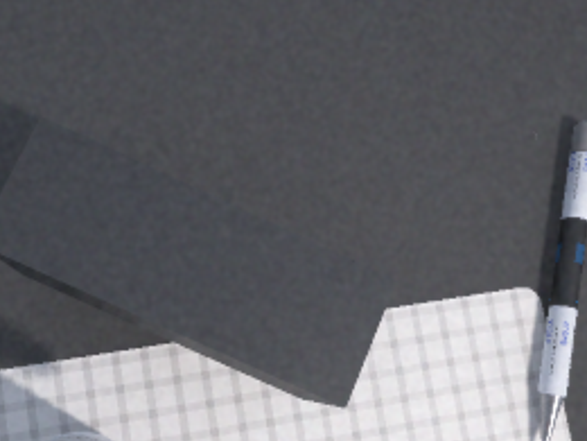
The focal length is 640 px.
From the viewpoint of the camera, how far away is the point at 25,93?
0.257m

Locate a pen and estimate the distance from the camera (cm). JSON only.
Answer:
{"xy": [567, 277], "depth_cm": 27.2}

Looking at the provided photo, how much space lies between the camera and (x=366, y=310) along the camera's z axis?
7.72 inches

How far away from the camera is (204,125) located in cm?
26.8

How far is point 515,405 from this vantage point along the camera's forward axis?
26.5 centimetres

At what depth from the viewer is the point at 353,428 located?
9.84 inches

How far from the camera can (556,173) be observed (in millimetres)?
294

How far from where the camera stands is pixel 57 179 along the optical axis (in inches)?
7.38
